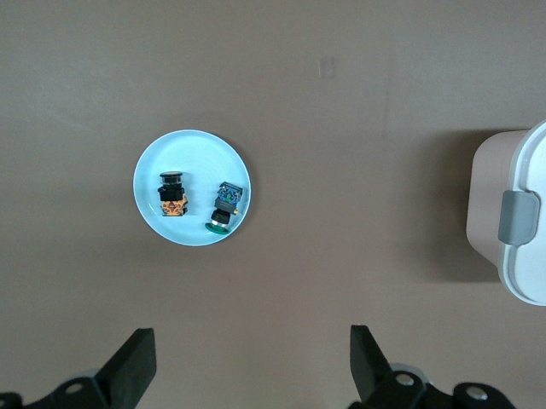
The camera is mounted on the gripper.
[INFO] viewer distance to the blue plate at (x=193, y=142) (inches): 20.1
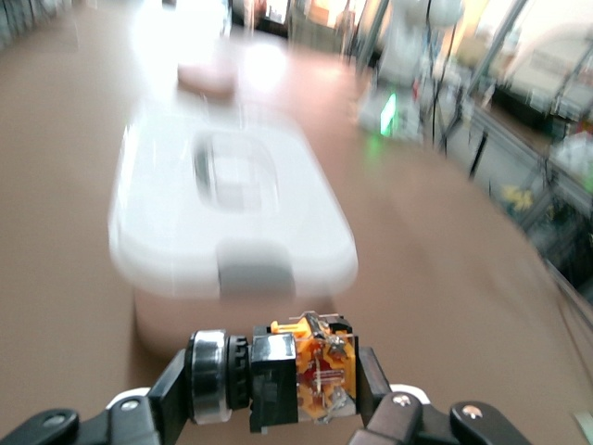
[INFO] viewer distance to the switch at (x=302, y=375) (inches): 5.4
